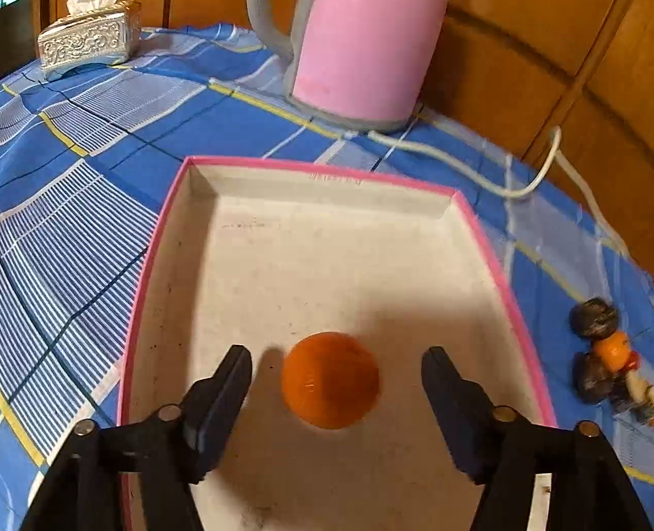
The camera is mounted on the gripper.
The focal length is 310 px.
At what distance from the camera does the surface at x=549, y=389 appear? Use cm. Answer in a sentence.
From the lens, the surface at x=549, y=389 is about 16.4 cm away.
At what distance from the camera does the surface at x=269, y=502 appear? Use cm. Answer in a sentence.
From the lens, the surface at x=269, y=502 is about 9.9 cm away.
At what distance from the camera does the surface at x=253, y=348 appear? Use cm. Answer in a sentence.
From the lens, the surface at x=253, y=348 is about 14.0 cm away.
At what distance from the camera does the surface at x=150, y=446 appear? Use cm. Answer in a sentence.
From the lens, the surface at x=150, y=446 is about 6.0 cm away.
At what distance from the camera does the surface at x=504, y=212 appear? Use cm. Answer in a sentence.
From the lens, the surface at x=504, y=212 is about 26.8 cm away.
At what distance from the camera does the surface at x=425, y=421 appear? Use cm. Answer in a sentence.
From the lens, the surface at x=425, y=421 is about 13.4 cm away.
